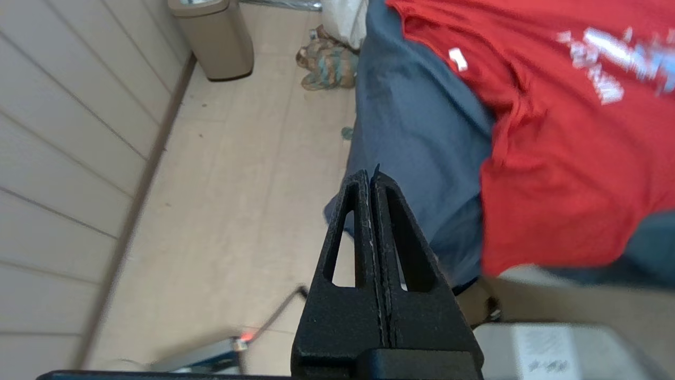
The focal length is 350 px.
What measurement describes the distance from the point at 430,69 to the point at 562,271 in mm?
325

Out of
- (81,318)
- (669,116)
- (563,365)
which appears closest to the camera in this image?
(669,116)

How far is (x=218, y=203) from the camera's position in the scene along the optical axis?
1107 mm

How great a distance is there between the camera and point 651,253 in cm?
40.8

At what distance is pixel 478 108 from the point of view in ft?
1.333

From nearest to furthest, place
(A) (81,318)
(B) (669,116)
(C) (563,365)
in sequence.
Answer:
(B) (669,116) → (C) (563,365) → (A) (81,318)

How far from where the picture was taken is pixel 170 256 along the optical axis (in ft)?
3.423

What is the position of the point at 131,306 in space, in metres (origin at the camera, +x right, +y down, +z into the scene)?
(-0.596, 0.336, 0.984)

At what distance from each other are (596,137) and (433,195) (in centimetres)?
18.7

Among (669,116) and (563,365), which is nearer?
(669,116)

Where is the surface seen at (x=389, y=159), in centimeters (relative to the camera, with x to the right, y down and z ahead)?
(6.4, -3.7, 42.7)

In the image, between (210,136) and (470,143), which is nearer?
(470,143)

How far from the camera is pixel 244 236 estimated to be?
1.053m

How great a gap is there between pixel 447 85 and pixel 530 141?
11.4 cm

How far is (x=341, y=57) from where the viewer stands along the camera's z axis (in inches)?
48.47

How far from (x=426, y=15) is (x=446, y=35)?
0.137 ft

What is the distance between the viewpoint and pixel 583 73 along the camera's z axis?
1.341 ft

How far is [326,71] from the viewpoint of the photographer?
123.4cm

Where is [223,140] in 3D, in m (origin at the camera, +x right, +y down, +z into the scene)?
(-0.400, -0.175, 1.209)

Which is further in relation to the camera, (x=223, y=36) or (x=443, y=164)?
(x=223, y=36)

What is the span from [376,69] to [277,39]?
107.9cm

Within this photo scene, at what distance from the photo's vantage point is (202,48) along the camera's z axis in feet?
3.855

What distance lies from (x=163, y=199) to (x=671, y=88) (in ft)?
3.990
